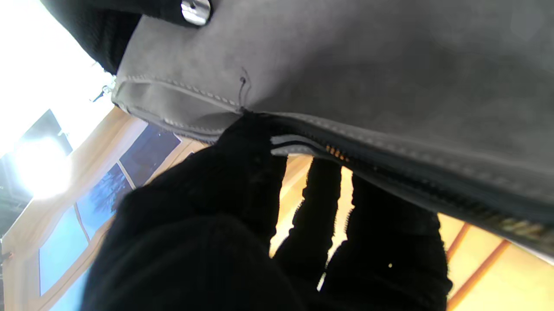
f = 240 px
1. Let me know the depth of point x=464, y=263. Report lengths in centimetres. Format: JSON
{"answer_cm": 42.7}
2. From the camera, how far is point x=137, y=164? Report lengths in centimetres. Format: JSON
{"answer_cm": 82.7}
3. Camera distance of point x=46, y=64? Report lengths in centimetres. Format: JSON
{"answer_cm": 87.1}
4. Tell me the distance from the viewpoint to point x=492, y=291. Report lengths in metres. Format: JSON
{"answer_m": 0.396}
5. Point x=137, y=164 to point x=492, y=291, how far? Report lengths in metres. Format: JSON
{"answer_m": 0.980}
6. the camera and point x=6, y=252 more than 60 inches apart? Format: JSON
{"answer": false}
